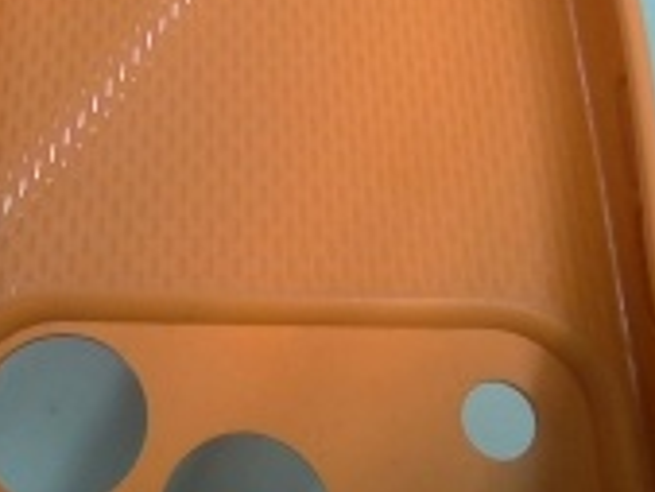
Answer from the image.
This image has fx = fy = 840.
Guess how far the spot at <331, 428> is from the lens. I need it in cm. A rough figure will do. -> ~8 centimeters
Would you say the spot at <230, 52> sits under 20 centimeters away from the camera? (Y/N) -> Y
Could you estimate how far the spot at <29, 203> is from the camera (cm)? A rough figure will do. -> ~8 centimeters
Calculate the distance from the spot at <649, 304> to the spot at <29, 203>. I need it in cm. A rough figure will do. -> ~6 centimeters
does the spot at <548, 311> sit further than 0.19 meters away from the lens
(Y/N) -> N
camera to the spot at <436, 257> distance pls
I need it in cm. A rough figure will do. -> ~9 centimeters
